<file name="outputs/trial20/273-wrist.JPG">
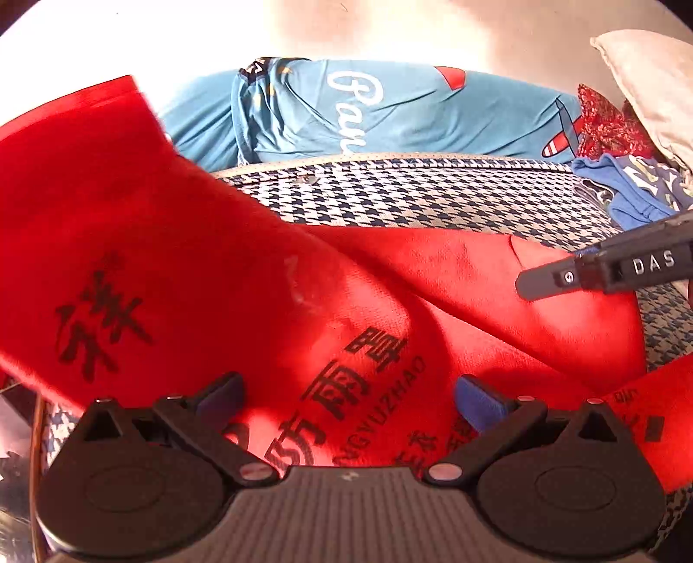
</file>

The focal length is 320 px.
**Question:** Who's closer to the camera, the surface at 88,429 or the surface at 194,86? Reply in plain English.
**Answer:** The surface at 88,429, it seems.

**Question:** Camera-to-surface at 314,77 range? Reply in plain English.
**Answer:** The surface at 314,77 sits about 38.9 cm away.

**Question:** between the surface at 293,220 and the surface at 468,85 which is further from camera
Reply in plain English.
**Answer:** The surface at 468,85 is more distant.

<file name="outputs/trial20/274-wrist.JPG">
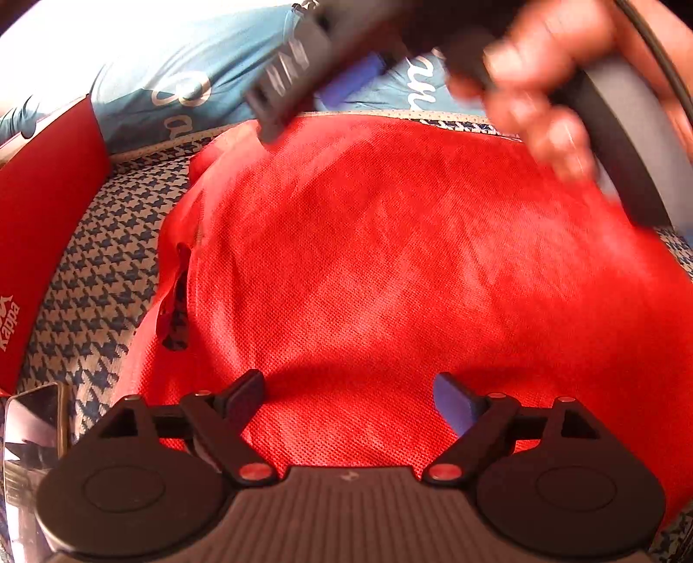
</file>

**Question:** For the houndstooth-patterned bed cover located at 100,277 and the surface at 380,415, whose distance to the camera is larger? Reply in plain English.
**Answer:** The houndstooth-patterned bed cover located at 100,277 is the more distant one.

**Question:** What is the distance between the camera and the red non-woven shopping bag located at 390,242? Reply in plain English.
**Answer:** The red non-woven shopping bag located at 390,242 sits about 20.3 cm away.

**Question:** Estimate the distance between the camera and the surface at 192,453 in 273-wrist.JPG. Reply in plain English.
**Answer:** I'd say 6.8 cm.

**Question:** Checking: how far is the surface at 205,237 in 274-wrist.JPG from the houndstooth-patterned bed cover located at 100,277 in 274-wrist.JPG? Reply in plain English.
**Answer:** My estimate is 12.0 cm.

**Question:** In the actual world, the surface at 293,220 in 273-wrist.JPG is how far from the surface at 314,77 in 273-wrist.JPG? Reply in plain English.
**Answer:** Estimated: 25.4 cm.

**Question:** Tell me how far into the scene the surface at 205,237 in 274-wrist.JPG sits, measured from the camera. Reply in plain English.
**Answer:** It's 18.9 cm away.

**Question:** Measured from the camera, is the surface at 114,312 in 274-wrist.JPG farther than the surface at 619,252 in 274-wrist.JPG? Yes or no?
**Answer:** no

